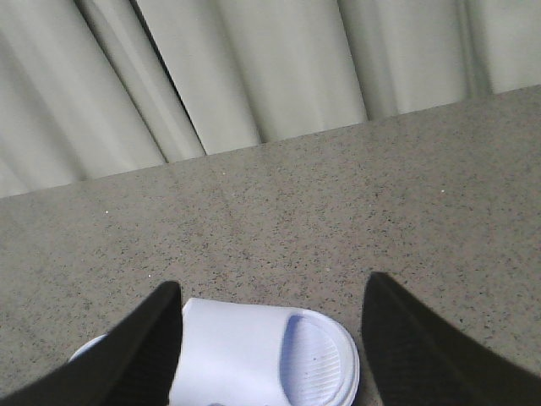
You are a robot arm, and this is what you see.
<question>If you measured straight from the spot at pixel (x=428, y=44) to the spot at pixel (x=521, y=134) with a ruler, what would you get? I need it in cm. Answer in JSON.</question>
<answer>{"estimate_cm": 16.6}</answer>
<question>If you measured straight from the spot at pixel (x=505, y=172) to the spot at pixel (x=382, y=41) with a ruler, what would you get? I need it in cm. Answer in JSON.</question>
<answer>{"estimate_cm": 24.4}</answer>
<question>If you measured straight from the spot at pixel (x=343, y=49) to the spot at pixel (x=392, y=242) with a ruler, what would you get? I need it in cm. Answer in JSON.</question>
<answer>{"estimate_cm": 29.7}</answer>
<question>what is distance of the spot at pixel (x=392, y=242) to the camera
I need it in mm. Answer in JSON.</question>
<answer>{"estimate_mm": 387}</answer>
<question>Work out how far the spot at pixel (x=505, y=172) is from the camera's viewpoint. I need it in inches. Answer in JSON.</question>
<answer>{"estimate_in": 16.6}</answer>
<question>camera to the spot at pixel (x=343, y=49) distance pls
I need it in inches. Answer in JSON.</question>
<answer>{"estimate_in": 22.1}</answer>
